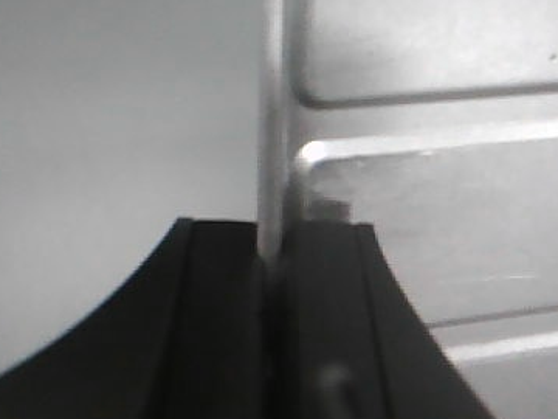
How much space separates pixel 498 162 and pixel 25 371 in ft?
0.33

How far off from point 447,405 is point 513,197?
0.266ft

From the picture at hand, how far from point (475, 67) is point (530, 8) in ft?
0.05

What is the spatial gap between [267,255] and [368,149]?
38 mm

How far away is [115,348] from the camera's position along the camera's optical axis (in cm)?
8.3

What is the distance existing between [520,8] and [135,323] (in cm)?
9.2

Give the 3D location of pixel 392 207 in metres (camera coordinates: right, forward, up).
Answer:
(0.022, 0.147, 0.001)

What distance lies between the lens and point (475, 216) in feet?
0.50

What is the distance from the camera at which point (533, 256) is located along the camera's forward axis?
0.16 metres

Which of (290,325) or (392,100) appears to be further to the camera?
(392,100)

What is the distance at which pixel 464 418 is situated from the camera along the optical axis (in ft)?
0.25

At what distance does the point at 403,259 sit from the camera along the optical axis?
0.15 metres

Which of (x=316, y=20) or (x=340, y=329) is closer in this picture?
(x=340, y=329)

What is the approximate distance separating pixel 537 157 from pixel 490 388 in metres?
0.05

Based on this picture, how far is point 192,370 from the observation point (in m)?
0.09

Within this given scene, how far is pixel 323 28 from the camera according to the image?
127mm

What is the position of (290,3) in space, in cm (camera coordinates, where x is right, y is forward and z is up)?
(0.2, 12.2, 3.3)

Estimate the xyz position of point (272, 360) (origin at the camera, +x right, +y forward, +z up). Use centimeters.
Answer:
(-0.1, 9.6, -1.8)

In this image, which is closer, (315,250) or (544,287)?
(315,250)

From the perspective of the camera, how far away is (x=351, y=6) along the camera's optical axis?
12.7 centimetres

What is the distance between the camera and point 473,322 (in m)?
0.17
